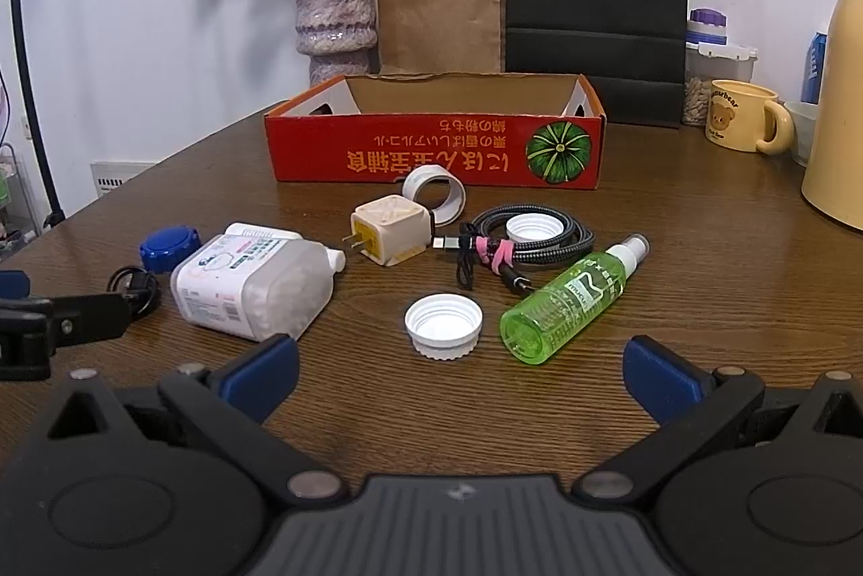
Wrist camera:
> Which one is more in the foreground, the blue cap @ (169, 246) or the red cardboard box @ (496, 128)?
I'd say the blue cap.
> How wide is the green spray bottle @ (567, 304) where the fingers would close on it?
Approximately 3.0 cm.
> Quick check: width of the white cap @ (441, 322)?
roughly 3.9 cm
